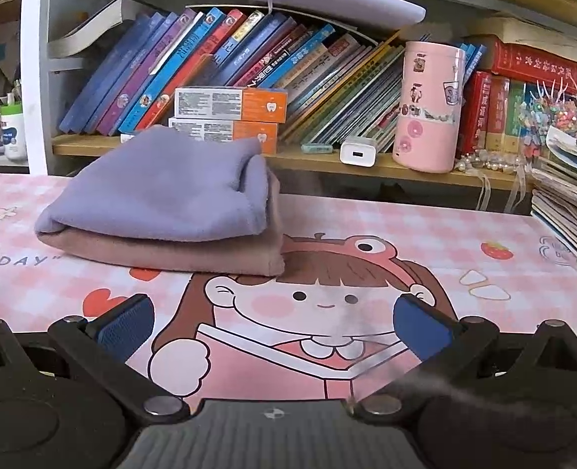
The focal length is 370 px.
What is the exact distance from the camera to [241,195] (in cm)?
26.1

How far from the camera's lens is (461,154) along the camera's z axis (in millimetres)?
513

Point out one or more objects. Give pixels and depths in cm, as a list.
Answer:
- pink cloth (184, 253): 27.4 cm

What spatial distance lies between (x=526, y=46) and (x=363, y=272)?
47.9 centimetres

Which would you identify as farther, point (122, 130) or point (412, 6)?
point (122, 130)

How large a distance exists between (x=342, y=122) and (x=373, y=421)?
1.630ft

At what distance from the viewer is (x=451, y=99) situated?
0.417m

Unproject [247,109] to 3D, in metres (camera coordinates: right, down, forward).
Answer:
(-0.052, -0.160, 0.459)

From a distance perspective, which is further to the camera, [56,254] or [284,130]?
[284,130]

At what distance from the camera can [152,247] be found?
0.272 m

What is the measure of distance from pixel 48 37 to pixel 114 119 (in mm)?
180

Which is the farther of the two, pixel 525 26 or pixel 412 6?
pixel 525 26

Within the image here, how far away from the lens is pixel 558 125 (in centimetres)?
45.2

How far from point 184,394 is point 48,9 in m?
0.547

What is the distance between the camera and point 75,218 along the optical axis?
10.15 inches

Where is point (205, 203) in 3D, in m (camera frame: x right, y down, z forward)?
(-0.060, -0.022, 0.267)

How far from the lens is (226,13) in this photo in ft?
1.531

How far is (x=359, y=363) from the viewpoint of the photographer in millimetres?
210
